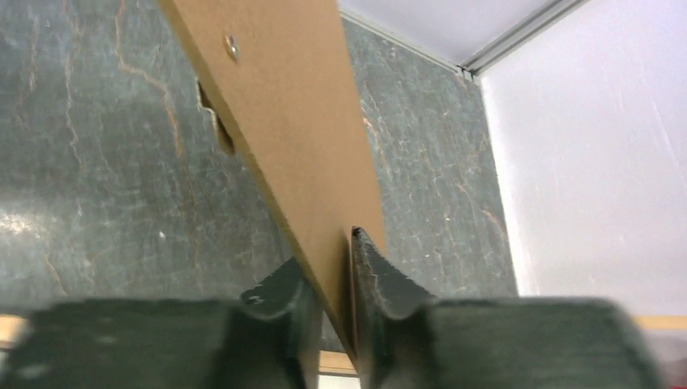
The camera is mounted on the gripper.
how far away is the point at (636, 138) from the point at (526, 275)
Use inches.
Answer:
10.3in
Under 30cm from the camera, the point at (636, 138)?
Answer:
no
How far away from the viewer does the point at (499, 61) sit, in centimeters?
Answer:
71.7cm
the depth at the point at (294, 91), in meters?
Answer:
0.114m
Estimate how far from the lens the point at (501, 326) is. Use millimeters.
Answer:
32mm
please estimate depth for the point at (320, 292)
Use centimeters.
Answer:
9.6cm
